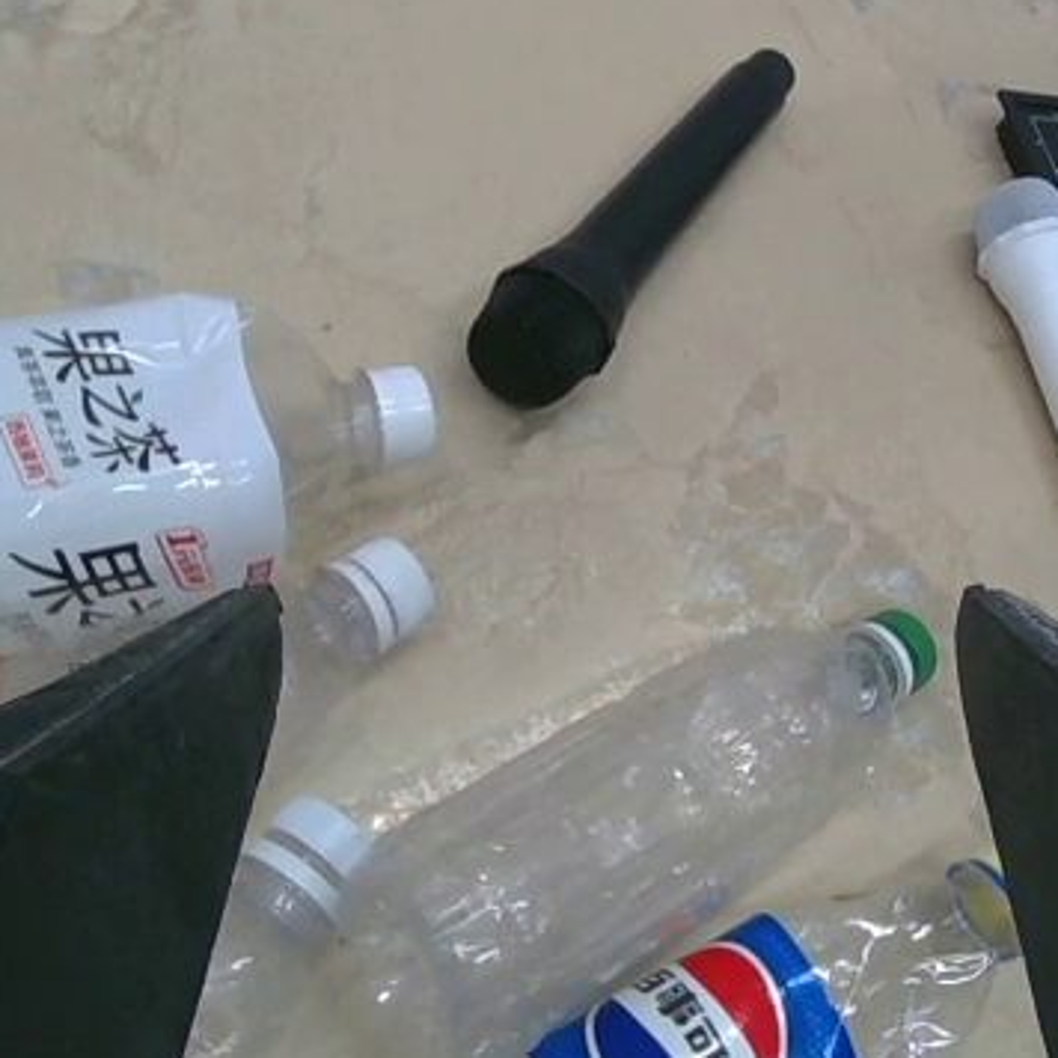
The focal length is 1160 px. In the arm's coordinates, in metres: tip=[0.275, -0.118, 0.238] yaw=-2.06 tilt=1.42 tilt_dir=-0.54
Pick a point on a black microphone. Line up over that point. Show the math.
Black microphone: at (545, 334)
Going straight down, the gripper lands at: (420, 878)
Gap right in the image ≈ 0.023 m
Gap up in the image ≈ 0.179 m
Image right, in the arm's axes = (cos(yaw), sin(yaw)) = (cos(-2.06), sin(-2.06)) = (-0.470, -0.883)
Image up, in the arm's axes = (-sin(yaw), cos(yaw)) = (0.883, -0.470)
Move = gap right × image right + gap up × image up = 0.023 × (-0.470, -0.883) + 0.179 × (0.883, -0.470) = (0.147, -0.104) m
Goal = tip + move = (0.275, -0.118) + (0.147, -0.104) = (0.422, -0.222) m
Length of the move = √(0.147² + (-0.104)²) = 0.180 m
Lined up already (within 0.02 m)? 0.180 ≥ 0.02, so no
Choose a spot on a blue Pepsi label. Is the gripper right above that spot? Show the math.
Blue Pepsi label: at (729, 1035)
Going straight down, the gripper lands at: (420, 878)
Gap right in the image ≈ 0.082 m
Gap up in the image ≈ -0.033 m
Image right, in the arm's axes = (cos(yaw), sin(yaw)) = (cos(-2.06), sin(-2.06)) = (-0.470, -0.883)
Image up, in the arm's axes = (-sin(yaw), cos(yaw)) = (0.883, -0.470)
Move = gap right × image right + gap up × image up = 0.082 × (-0.470, -0.883) + (-0.033) × (0.883, -0.470) = (-0.068, -0.057) m
Goal = tip + move = (0.275, -0.118) + (-0.068, -0.057) = (0.207, -0.175) m
Length of the move = √((-0.068)² + (-0.057)²) = 0.089 m
Lined up (within 0.02 m)? 0.089 ≥ 0.02, so no
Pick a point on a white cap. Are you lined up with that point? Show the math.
White cap: at (405, 408)
Going straight down, the gripper lands at: (420, 878)
Gap right in the image ≈ -0.020 m
Gap up in the image ≈ 0.133 m
Image right, in the arm's axes = (cos(yaw), sin(yaw)) = (cos(-2.06), sin(-2.06)) = (-0.470, -0.883)
Image up, in the arm's axes = (-sin(yaw), cos(yaw)) = (0.883, -0.470)
Move = gap right × image right + gap up × image up = -0.020 × (-0.470, -0.883) + 0.133 × (0.883, -0.470) = (0.127, -0.045) m
Goal = tip + move = (0.275, -0.118) + (0.127, -0.045) = (0.402, -0.163) m
Length of the move = √(0.127² + (-0.045)²) = 0.135 m
Lined up (within 0.02 m)? 0.135 ≥ 0.02, so no
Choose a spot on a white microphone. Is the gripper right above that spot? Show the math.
White microphone: at (1032, 245)
Going straight down, the gripper lands at: (420, 878)
Gap right in the image ≈ 0.236 m
Gap up in the image ≈ 0.280 m
Image right, in the arm's axes = (cos(yaw), sin(yaw)) = (cos(-2.06), sin(-2.06)) = (-0.470, -0.883)
Image up, in the arm's axes = (-sin(yaw), cos(yaw)) = (0.883, -0.470)
Move = gap right × image right + gap up × image up = 0.236 × (-0.470, -0.883) + 0.280 × (0.883, -0.470) = (0.136, -0.340) m
Goal = tip + move = (0.275, -0.118) + (0.136, -0.340) = (0.411, -0.458) m
Length of the move = √(0.136² + (-0.340)²) = 0.366 m
Lined up (within 0.02 m)? 0.366 ≥ 0.02, so no
